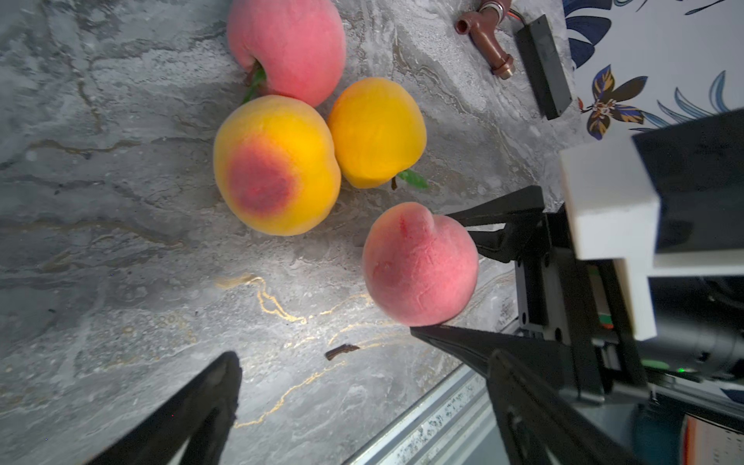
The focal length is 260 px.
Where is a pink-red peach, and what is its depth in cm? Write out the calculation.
Pixel: (415, 262)
Edges: (365, 243), (474, 291)
Apparent size = √((474 − 365)² + (291 − 243)²) = 119 px
Actual size ≈ 7.4 cm
Depth = focal length × actual size ÷ apparent size = 260 × 7.4 ÷ 119 = 16.2 cm
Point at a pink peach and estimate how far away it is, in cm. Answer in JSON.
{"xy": [287, 49], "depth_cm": 15.3}
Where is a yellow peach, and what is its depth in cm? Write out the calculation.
Pixel: (276, 165)
Edges: (215, 181), (334, 152)
Apparent size = √((334 − 215)² + (181 − 152)²) = 122 px
Actual size ≈ 6.9 cm
Depth = focal length × actual size ÷ apparent size = 260 × 6.9 ÷ 122 = 14.7 cm
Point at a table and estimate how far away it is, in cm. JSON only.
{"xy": [121, 241], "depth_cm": 15.6}
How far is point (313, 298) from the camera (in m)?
0.21
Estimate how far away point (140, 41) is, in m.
0.17
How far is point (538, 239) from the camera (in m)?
0.20
